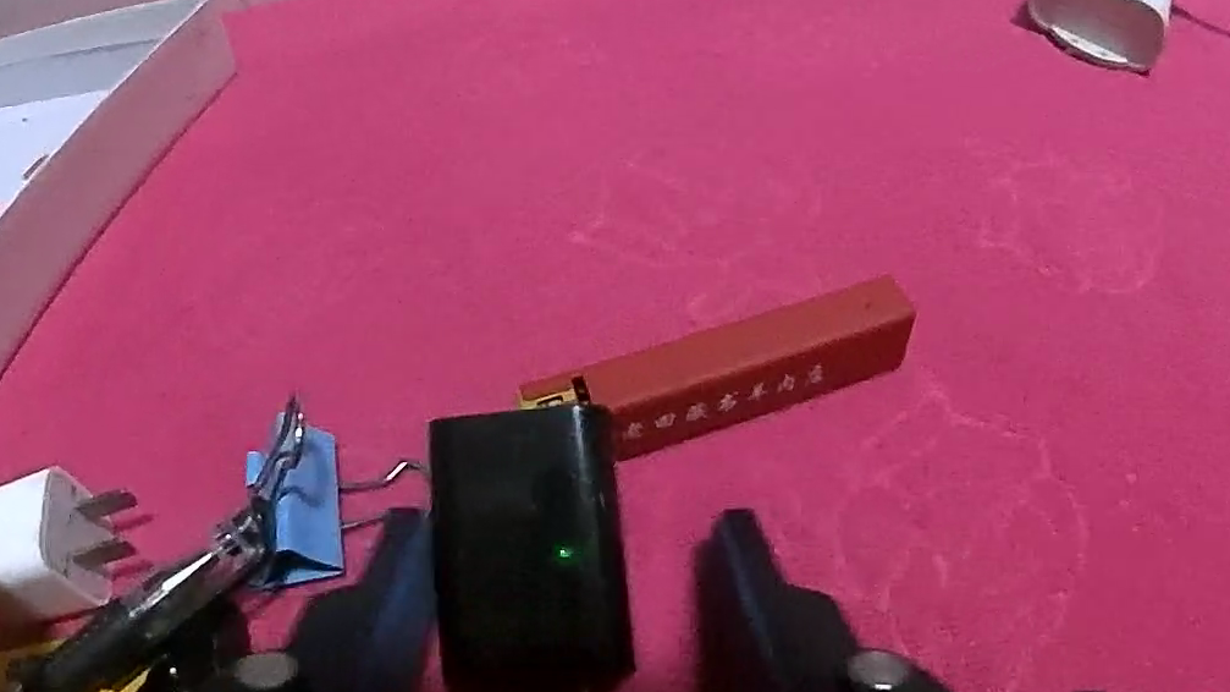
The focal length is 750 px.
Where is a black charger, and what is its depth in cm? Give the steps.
Location: (534, 620)
Edges: (434, 564), (622, 548)
Span in pixels = √((622 − 434)² + (564 − 548)²) = 189 px
Real span ≈ 2.8 cm
Depth = focal length × real span / span in pixels = 750 × 2.8 / 189 = 11.1 cm
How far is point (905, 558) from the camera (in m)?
0.123
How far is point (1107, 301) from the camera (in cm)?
15.1
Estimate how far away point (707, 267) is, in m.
0.178
